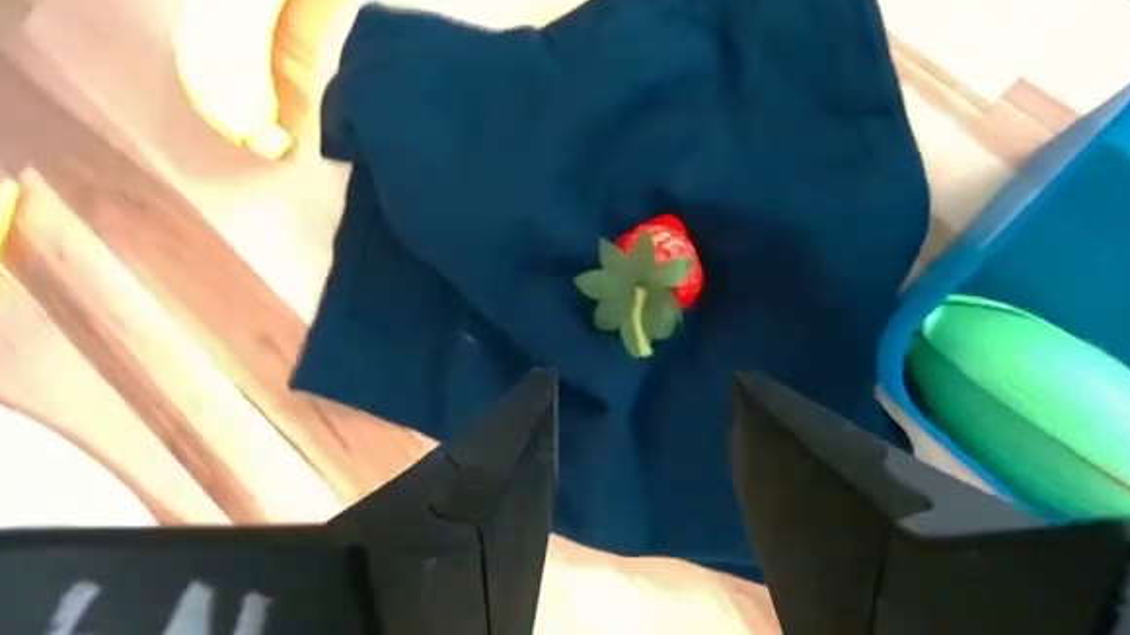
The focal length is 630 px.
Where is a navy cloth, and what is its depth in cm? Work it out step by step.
Position in the image: (616, 226)
Edges: (341, 216), (909, 266)
Span in pixels = sqrt((909 - 341)**2 + (266 - 216)**2) = 570 px
Physical span ~ 21.1 cm
Depth = focal length * physical span / span in pixels = 630 * 21.1 / 570 = 23.3 cm
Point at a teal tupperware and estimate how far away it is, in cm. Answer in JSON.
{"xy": [1082, 226], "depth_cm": 21.2}
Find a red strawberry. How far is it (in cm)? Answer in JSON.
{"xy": [647, 283], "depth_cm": 19.9}
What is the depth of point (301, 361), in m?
0.25
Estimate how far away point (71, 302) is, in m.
0.28
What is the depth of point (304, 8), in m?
0.26
